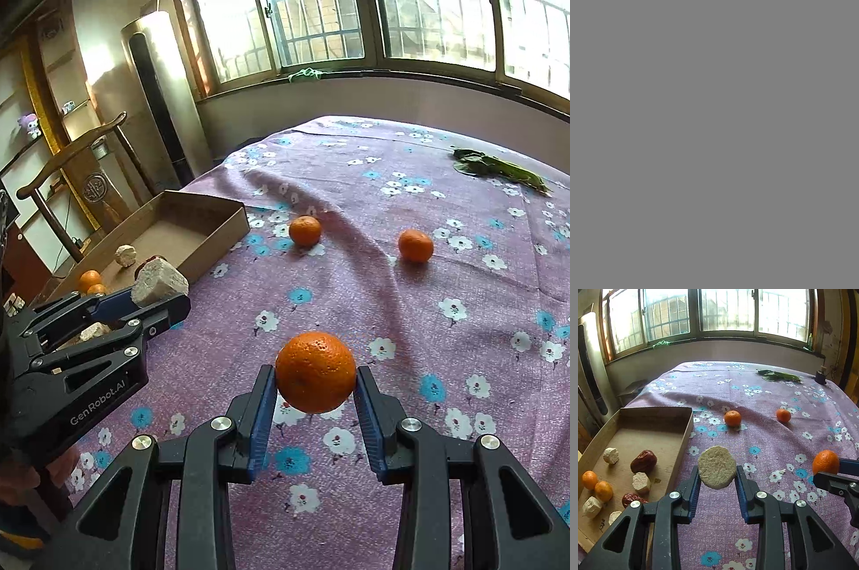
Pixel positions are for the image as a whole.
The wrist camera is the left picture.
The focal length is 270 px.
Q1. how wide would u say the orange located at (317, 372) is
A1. Around 3.5 cm

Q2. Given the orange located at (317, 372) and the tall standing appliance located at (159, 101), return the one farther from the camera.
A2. The tall standing appliance

